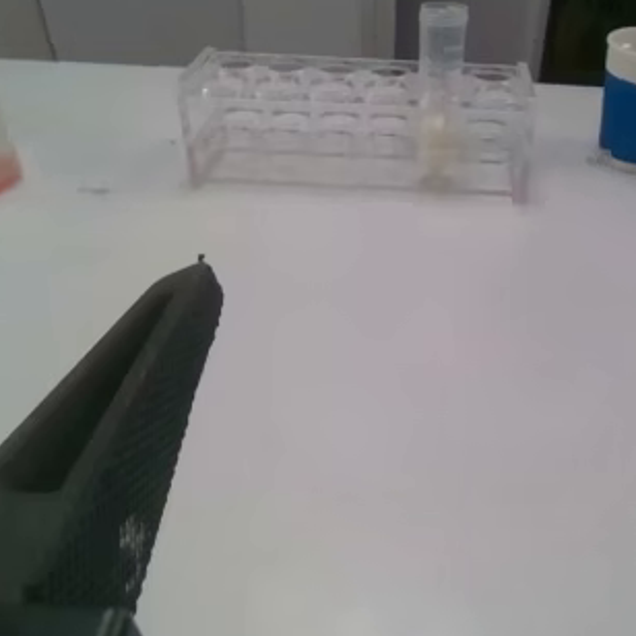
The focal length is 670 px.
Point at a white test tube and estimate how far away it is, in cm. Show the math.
Pixel: (440, 85)
Endpoints: (439, 189), (444, 3)
Size in the image = sqrt((444 - 439)^2 + (189 - 3)^2) = 186 px
Physical size: about 12.1 cm
Depth = focal length * physical size / size in the image = 670 * 12.1 / 186 = 43.6 cm
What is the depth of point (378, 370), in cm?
33.3
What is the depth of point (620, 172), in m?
0.51
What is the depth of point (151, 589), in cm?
24.0
